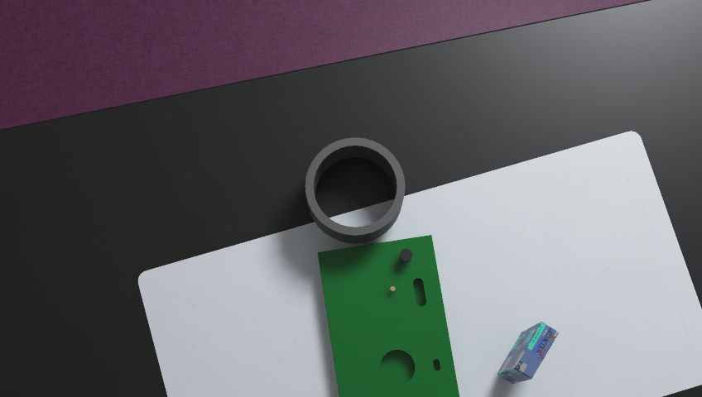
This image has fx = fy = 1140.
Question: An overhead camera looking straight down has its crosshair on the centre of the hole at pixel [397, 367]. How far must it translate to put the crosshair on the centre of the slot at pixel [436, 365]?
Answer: 36 mm

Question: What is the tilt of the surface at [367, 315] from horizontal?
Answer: 0°

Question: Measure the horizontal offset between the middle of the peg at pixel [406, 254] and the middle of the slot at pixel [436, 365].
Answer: 104 mm

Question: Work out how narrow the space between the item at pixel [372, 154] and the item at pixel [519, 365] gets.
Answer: 156 mm

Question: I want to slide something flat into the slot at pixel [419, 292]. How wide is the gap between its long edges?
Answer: 9 mm

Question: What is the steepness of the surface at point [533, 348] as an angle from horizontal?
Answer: 0°

